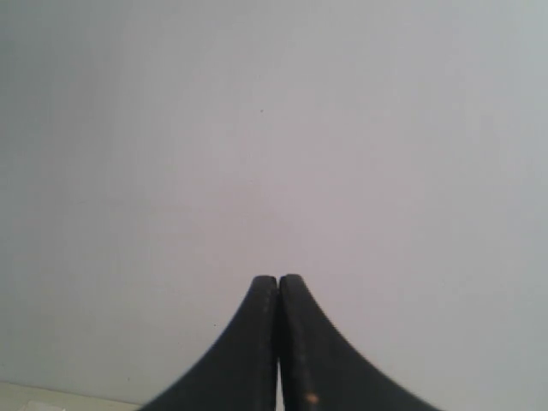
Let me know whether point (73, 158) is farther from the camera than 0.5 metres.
yes

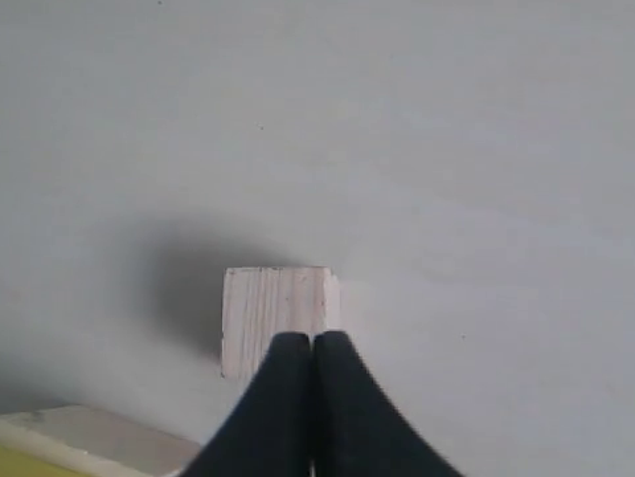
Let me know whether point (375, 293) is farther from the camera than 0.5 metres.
no

